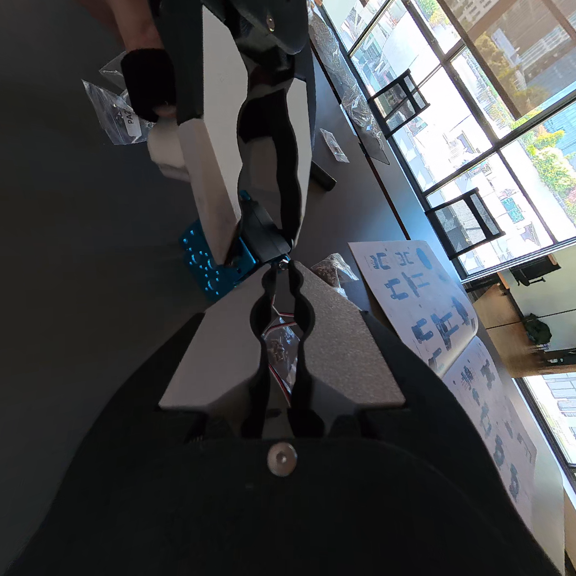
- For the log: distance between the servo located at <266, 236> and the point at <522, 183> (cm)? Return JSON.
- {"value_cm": 360.2}
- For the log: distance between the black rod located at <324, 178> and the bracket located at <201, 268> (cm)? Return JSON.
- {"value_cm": 23.0}
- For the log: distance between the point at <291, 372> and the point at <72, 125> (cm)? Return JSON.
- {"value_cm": 23.1}
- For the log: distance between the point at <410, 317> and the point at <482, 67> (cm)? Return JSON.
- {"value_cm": 382.9}
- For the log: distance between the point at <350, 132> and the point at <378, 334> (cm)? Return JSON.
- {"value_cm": 52.6}
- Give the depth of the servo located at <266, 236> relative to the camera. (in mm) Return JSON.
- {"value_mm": 153}
